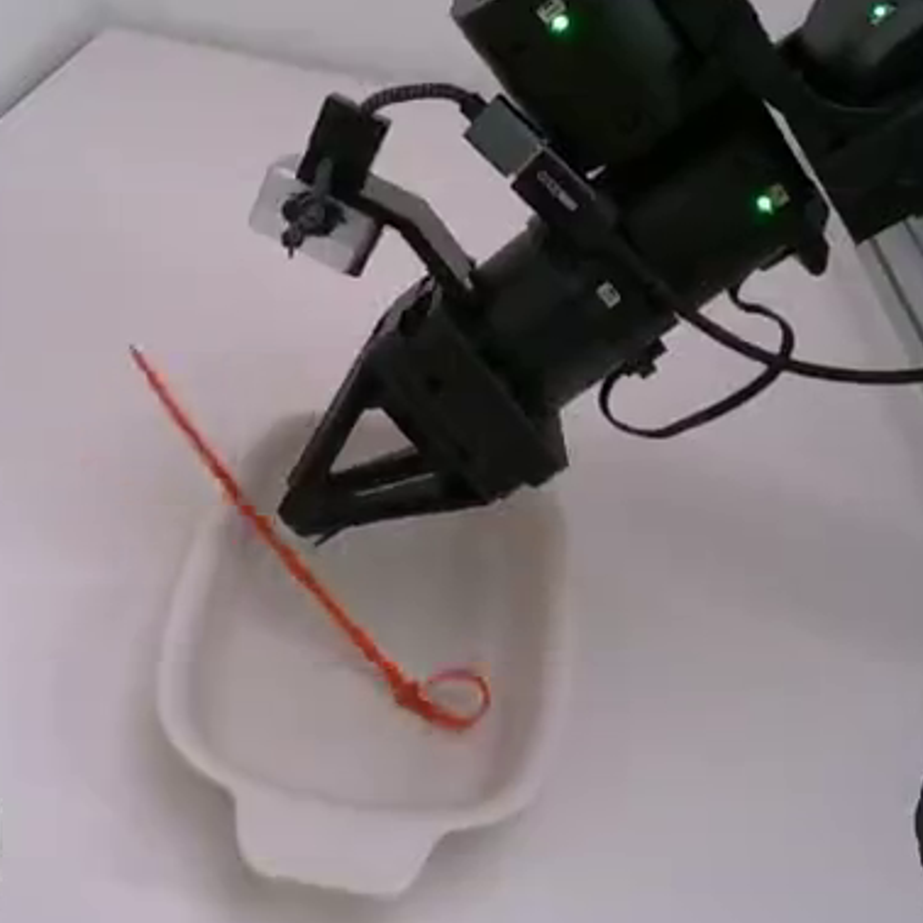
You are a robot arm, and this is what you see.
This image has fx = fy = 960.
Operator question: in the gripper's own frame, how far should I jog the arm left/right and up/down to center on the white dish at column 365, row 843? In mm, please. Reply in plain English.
To line the gripper up with the white dish at column 365, row 843 in its own frame, it should move 27 millimeters to the left and 167 millimeters down.

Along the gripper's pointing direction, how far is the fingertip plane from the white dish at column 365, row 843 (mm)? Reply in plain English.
Along the tool axis, the white dish at column 365, row 843 sits beyond the tool tip by 136 millimeters.

